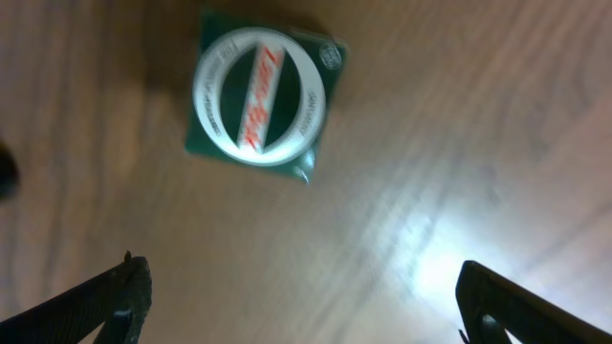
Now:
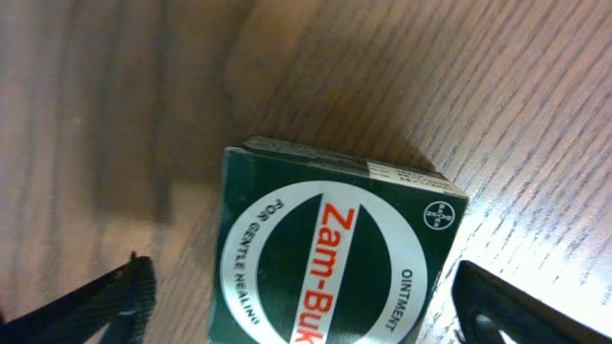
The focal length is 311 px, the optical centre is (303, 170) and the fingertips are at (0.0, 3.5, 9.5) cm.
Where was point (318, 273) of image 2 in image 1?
[258, 95]
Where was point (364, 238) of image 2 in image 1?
[287, 72]
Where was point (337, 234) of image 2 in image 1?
[270, 70]
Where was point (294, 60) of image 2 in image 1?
out of view
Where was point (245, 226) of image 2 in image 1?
[213, 60]
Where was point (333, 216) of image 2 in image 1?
[267, 55]
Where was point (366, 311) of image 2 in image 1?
[286, 116]
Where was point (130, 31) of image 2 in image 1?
out of view
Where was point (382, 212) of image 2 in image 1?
[297, 54]
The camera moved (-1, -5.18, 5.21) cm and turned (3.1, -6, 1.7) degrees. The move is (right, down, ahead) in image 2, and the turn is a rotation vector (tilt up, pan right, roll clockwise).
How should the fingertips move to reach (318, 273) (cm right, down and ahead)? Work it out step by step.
In image 1: (258, 95)
Lens distortion: small
Corrected for the turn = (258, 95) rotated by (-3.1, 6, -1.7) degrees = (289, 114)
Disparity in y = 114 − 273 = -159 px
Pixels from centre = 114 − 170 = -56 px
Depth = (focal length × move down − pixels from centre × move ahead) / disparity = (311 × (-5.18) − (-56) × 5.21) / (-159) = (-1610.98 − (-291.76)) / (-159) = -1319.22 / (-159) = 8.3 cm
Right of the camera = (x − centre x) × depth / focal length = (318 − 303) × 8.3 / 311 = 0.4 cm
Down from the camera = (y − centre y) × depth / focal length = (273 − 170) × 8.3 / 311 = 2.7 cm
Offset = (right, down, depth) − fingertips = (0.4, 2.7, 8.3) − (0.0, 3.5, 9.5) = (0.4, -0.8, -1.2) cm
Would the fingertips close on that exact spot? maybe
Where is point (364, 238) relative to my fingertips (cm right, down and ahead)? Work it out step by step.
In image 1: (287, 72)
Lens distortion: small
Corrected for the turn = (287, 72) rotated by (-3.1, 6, -1.7) degrees = (317, 90)
Disparity in y = 90 − 238 = -148 px
Pixels from centre = 90 − 170 = -80 px
Depth = (focal length × move down − pixels from centre × move ahead) / disparity = (311 × (-5.18) − (-80) × 5.21) / (-148) = (-1610.98 − (-416.8)) / (-148) = -1194.18 / (-148) = 8.1 cm
Right of the camera = (x − centre x) × depth / focal length = (364 − 303) × 8.1 / 311 = 1.6 cm
Down from the camera = (y − centre y) × depth / focal length = (238 − 170) × 8.1 / 311 = 1.8 cm
Offset = (right, down, depth) − fingertips = (1.6, 1.8, 8.1) − (0.0, 3.5, 9.5) = (1.6, -1.7, -1.4) cm
Would the fingertips close on that exact spot? no
